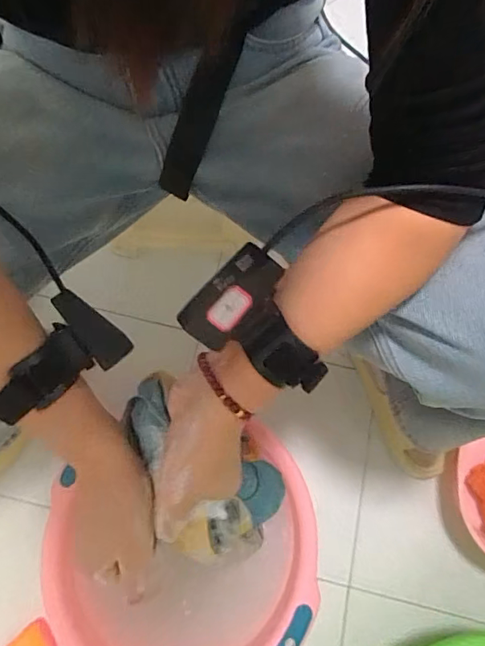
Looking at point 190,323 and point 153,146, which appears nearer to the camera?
point 190,323

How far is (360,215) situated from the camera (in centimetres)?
28.5

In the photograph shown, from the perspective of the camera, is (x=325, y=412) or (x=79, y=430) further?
(x=325, y=412)

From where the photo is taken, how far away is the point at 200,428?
321mm

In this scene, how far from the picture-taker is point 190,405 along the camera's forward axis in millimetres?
327

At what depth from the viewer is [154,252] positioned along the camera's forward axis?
0.79 m

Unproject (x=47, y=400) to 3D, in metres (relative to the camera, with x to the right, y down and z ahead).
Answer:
(-0.132, 0.049, 0.327)

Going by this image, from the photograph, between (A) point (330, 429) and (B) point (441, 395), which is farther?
(A) point (330, 429)

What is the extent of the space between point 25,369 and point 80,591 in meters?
0.42

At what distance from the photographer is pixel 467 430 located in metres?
0.51

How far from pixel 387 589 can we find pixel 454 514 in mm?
147

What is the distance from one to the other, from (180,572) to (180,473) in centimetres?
40.1

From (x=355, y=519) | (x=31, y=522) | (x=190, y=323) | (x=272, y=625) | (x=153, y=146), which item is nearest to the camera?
(x=190, y=323)

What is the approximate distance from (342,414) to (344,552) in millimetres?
193

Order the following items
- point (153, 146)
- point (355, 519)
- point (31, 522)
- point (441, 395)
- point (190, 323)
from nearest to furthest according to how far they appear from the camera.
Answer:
point (190, 323) < point (441, 395) < point (153, 146) < point (355, 519) < point (31, 522)

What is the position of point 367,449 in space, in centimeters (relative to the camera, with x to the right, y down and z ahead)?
(19.9, 19.2, 75.9)

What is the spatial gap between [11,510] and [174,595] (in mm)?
364

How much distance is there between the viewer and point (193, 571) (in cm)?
65.6

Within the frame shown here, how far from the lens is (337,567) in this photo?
735mm

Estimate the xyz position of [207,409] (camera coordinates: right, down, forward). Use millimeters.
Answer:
(-23, 54, 320)

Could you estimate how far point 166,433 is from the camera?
1.148ft

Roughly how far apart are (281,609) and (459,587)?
29.6 cm

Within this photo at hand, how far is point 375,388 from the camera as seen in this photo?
0.75m
